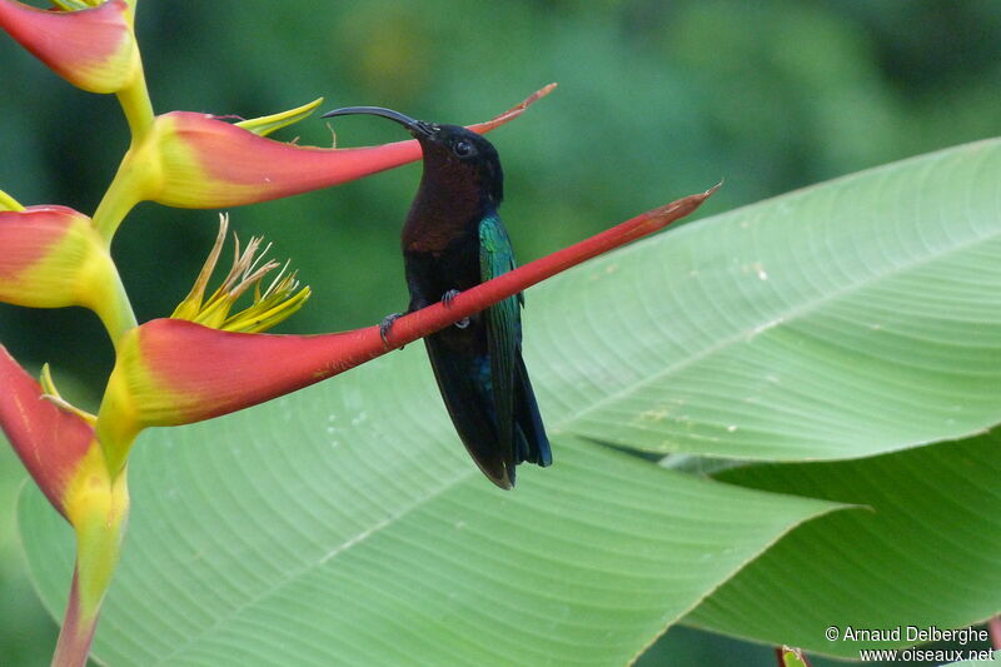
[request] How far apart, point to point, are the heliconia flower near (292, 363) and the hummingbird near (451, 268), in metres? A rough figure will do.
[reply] Around 0.10 m
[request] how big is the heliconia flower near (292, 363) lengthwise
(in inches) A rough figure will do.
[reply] Around 6 in
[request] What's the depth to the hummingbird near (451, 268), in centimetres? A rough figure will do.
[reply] Around 47 cm
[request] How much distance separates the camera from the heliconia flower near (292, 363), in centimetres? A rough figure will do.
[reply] Around 37 cm
